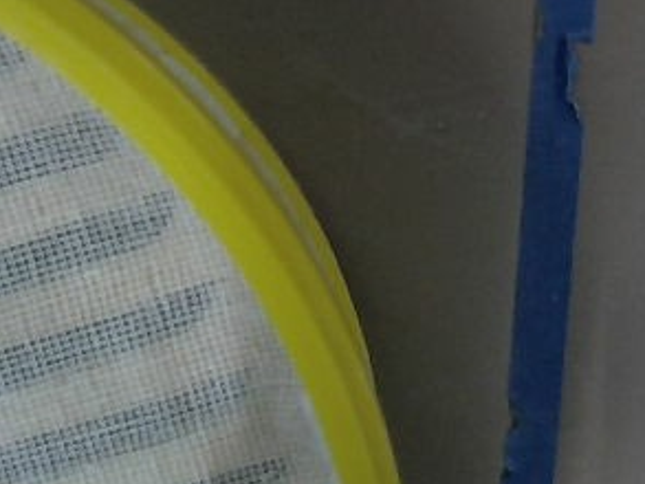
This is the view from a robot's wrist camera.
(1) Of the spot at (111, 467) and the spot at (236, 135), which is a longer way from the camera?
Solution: Looks like the spot at (111, 467).
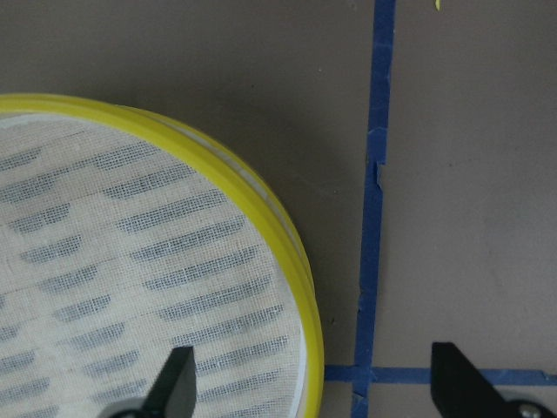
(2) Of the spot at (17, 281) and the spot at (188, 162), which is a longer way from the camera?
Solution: Looks like the spot at (17, 281).
